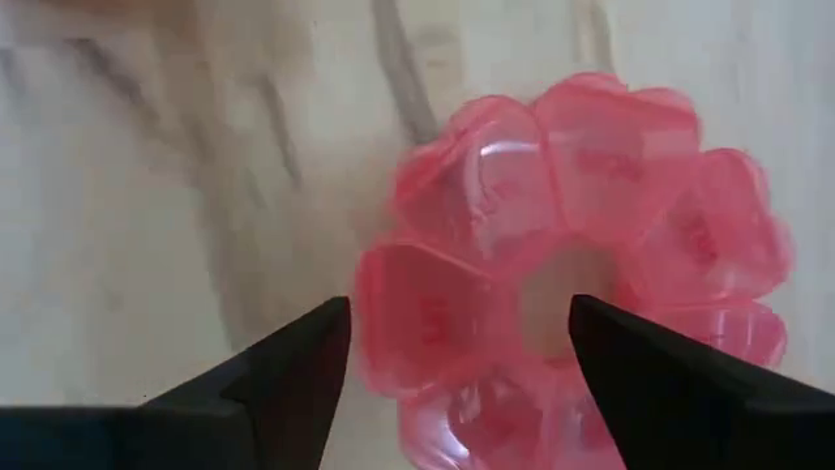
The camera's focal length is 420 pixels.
I need the approach-axis distance from the fingertips to the pink flower-shaped case at x=576, y=273. Give it in inches. Leave out the unit.
=> 0.7
Which way should I jog the tool to line it up with the pink flower-shaped case at x=576, y=273, left or right?
=> right
Measure how far the pink flower-shaped case at x=576, y=273 sits above or below the gripper's centerline in the wrist view. Give it in inches. Leave out the unit. Use signs: + is down.
=> -0.1
